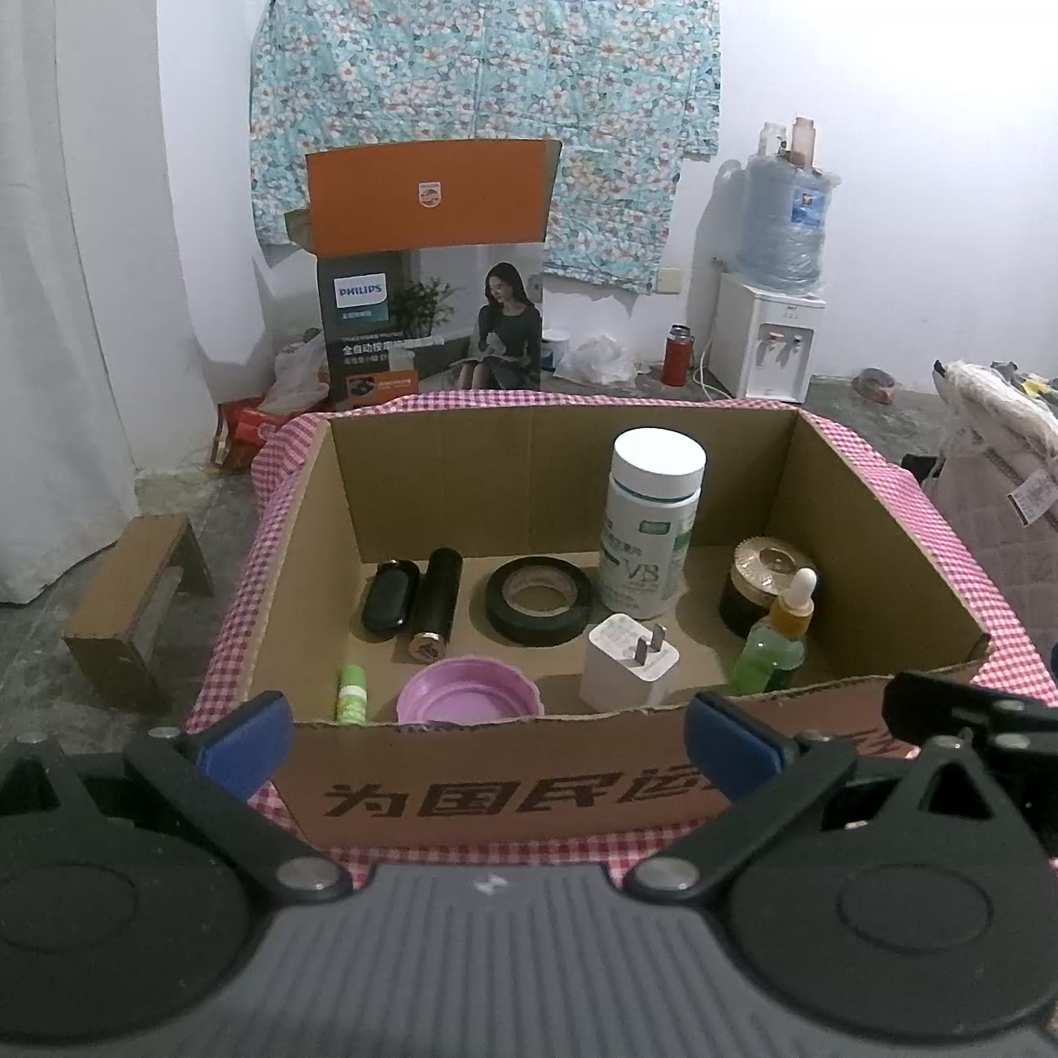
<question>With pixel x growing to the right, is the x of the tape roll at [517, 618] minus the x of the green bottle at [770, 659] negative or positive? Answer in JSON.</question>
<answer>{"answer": "negative"}</answer>
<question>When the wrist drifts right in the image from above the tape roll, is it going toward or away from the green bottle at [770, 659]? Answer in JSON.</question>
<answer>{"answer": "toward"}</answer>
